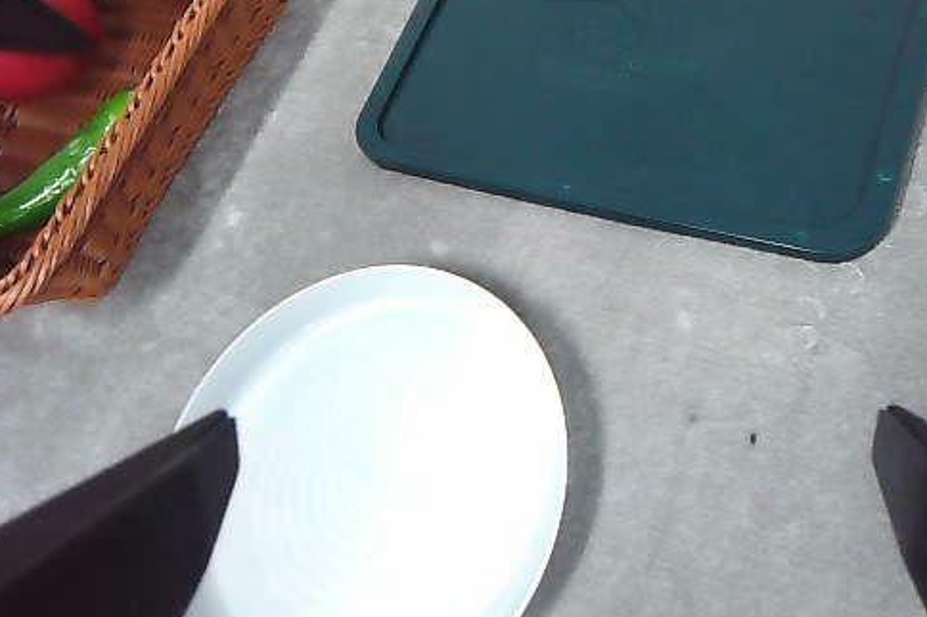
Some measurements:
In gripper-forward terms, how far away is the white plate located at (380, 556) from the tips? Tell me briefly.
Still 6.7 inches.

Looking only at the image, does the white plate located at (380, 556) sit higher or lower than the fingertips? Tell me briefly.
The white plate located at (380, 556) is lower in the image.

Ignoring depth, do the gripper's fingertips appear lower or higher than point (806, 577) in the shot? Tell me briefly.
In the shot, the gripper's fingertips appear higher than point (806, 577).

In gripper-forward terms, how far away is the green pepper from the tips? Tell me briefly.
Still 12.6 inches.

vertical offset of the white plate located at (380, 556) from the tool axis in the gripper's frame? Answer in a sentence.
Move the gripper 6.9 inches down.

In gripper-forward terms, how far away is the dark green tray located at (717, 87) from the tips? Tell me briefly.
Still 11.4 inches.

